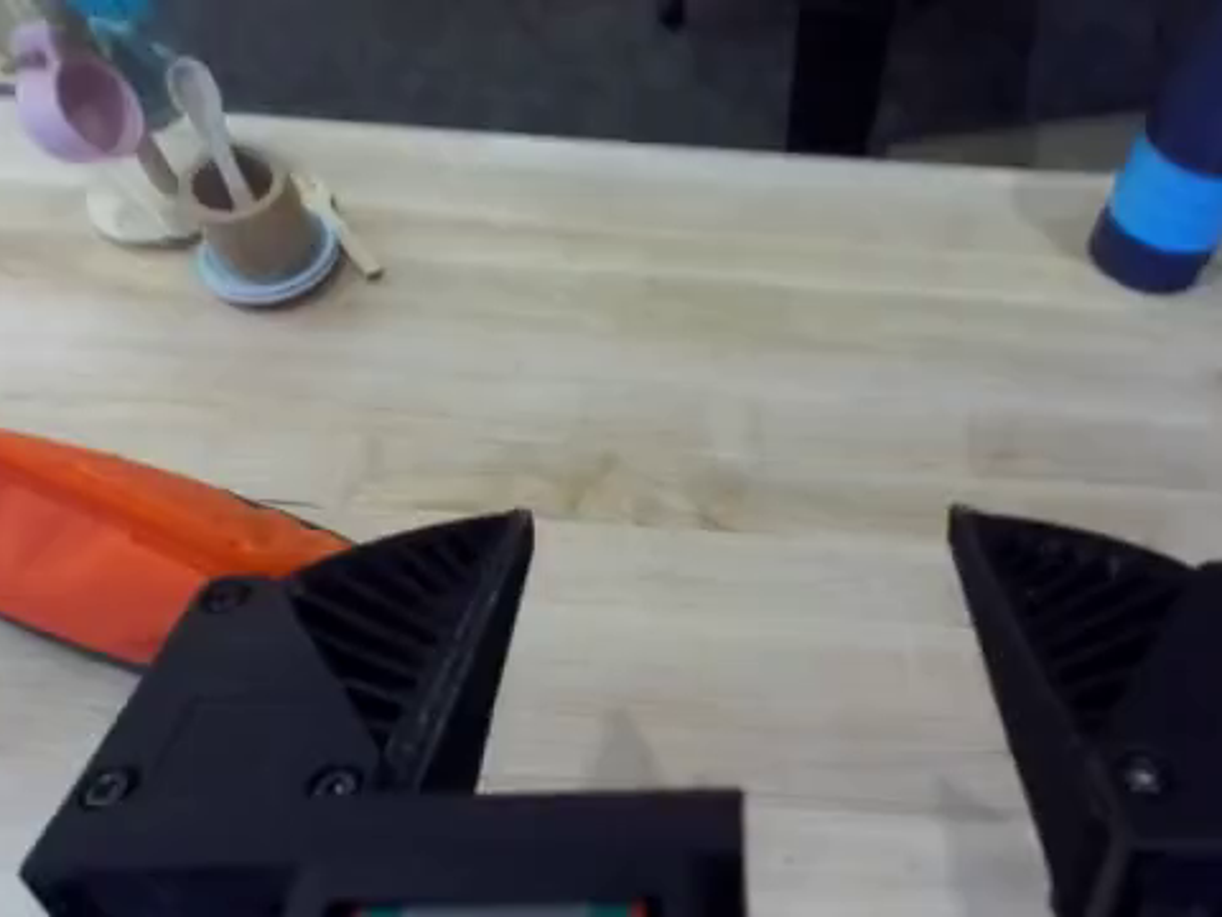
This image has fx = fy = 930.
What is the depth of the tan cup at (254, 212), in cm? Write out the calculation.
True size ≈ 5.5 cm
Edges: (211, 243), (293, 186)
Apparent size = √((293 - 211)² + (243 - 186)²) = 100 px
Distance = focal length × true size / apparent size = 930 × 5.5 / 100 = 51.1 cm
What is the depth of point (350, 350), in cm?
54.6
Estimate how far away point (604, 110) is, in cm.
210.6
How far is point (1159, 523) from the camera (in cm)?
50.4
